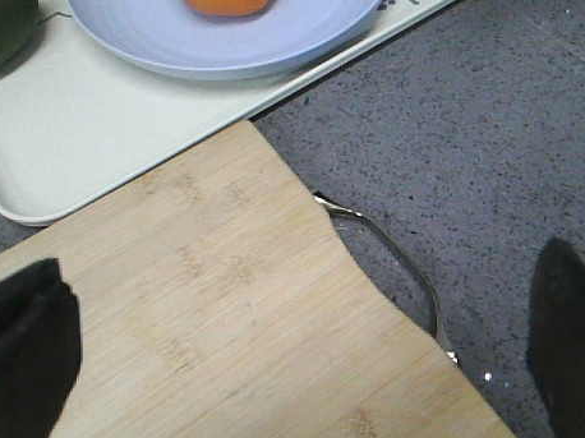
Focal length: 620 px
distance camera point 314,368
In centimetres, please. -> 28.2
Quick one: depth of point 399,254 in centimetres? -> 31.8
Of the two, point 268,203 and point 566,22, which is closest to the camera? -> point 268,203
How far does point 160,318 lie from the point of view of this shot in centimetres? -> 30.0
